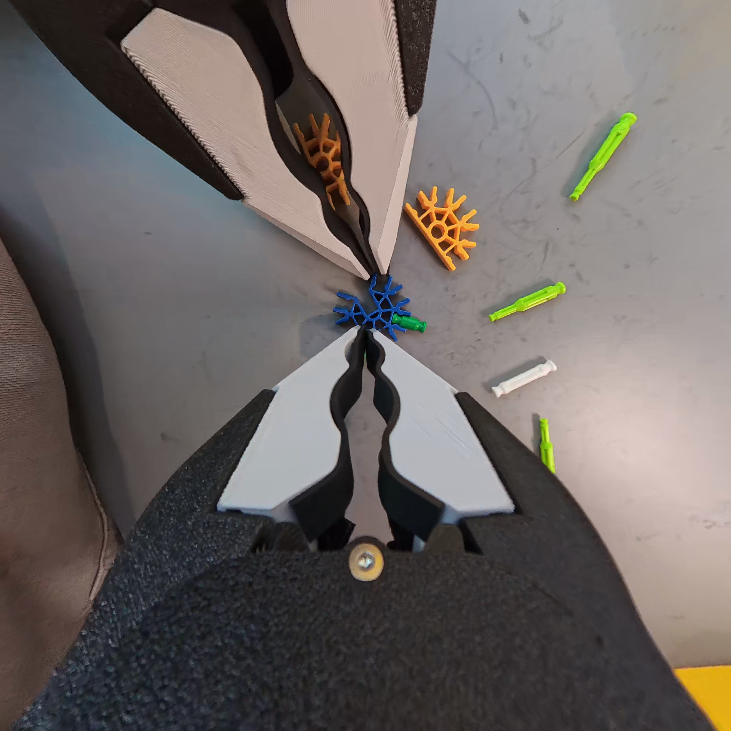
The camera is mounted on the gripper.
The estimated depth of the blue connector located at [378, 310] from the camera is 150 millimetres.
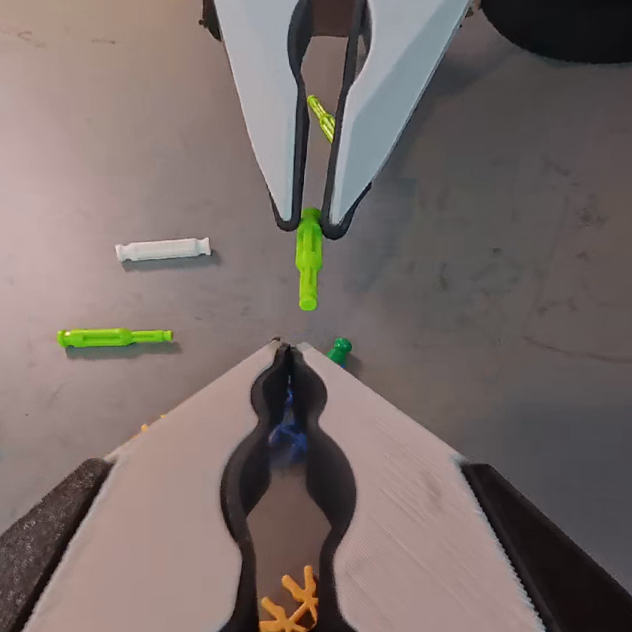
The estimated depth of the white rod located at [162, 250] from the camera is 218 millimetres.
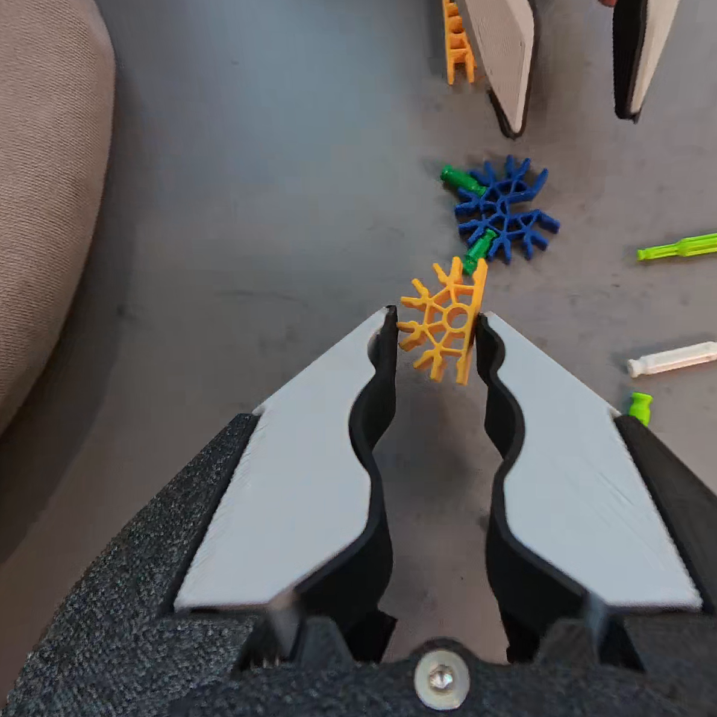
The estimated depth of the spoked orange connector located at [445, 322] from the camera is 139 millimetres.
